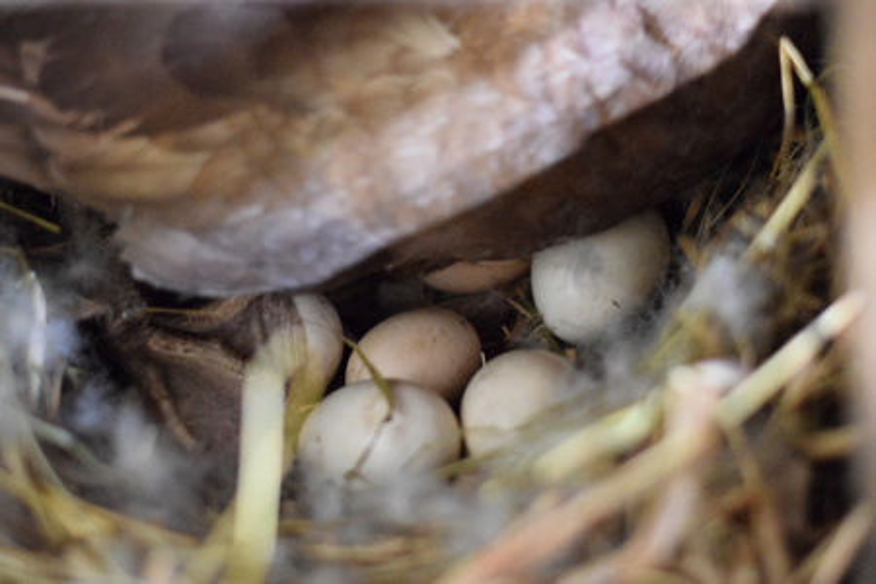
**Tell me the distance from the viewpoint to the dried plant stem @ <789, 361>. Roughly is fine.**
40 centimetres

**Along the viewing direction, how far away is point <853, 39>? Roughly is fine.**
35 centimetres

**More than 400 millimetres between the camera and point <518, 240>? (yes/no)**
yes

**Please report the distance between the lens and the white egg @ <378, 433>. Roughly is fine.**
46 centimetres

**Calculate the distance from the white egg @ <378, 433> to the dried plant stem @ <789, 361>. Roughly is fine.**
14 centimetres

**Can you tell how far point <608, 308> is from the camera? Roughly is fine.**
51 centimetres

